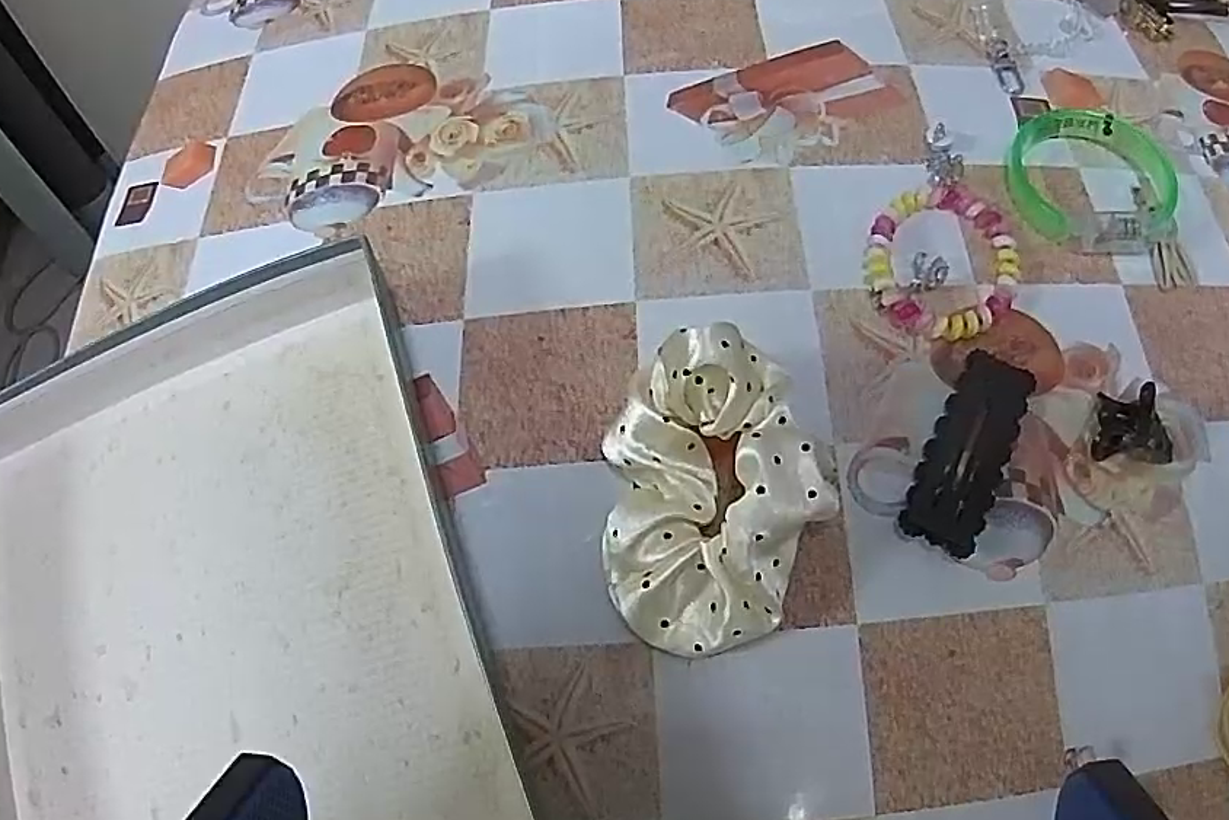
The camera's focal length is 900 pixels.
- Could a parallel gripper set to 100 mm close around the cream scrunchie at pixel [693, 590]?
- Yes.
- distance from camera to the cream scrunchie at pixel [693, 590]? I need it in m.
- 0.281 m.
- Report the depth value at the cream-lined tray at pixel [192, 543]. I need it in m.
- 0.296 m.
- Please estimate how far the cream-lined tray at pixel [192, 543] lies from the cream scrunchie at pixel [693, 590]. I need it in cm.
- 18.4 cm.
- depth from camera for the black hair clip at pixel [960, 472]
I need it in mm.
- 294 mm.
